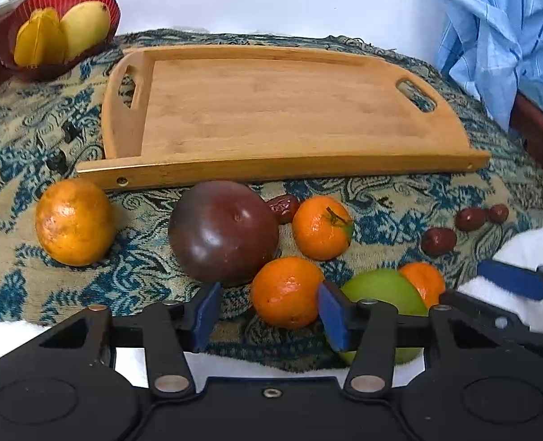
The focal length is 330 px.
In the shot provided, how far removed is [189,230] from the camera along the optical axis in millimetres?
175

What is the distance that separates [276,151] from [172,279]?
11.6cm

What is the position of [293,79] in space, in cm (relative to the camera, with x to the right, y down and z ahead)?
(2.6, -16.9, 37.7)

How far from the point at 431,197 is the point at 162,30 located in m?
0.560

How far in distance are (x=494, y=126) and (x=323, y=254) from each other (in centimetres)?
44.4

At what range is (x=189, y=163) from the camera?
221mm

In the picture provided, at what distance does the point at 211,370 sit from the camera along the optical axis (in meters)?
0.135

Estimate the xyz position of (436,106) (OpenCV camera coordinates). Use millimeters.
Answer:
(195, -133, 344)

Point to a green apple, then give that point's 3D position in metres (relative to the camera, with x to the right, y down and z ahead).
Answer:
(385, 291), at (0.056, 0.035, 0.156)

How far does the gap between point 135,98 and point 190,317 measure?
0.862ft

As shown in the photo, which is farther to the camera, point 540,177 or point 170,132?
point 540,177

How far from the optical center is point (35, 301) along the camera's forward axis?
0.166m

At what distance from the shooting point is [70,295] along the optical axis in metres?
0.175

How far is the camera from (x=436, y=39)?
2.377ft

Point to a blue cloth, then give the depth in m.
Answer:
(520, 14), 0.539 m

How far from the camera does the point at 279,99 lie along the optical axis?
0.337 meters

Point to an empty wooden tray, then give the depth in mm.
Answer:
[273, 103], 327 mm

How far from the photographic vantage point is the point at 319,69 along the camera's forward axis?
1.360 feet

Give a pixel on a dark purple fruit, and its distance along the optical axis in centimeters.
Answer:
(224, 231), 17.6 centimeters

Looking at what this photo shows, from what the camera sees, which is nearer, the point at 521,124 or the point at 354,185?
the point at 354,185

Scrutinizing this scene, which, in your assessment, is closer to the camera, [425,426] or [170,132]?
[425,426]
